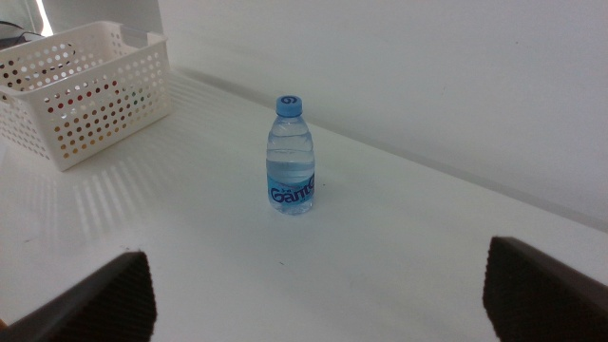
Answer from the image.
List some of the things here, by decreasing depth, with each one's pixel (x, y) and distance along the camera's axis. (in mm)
1. white plastic basket: [66, 98], 630 mm
2. clear plastic water bottle: [290, 144], 542 mm

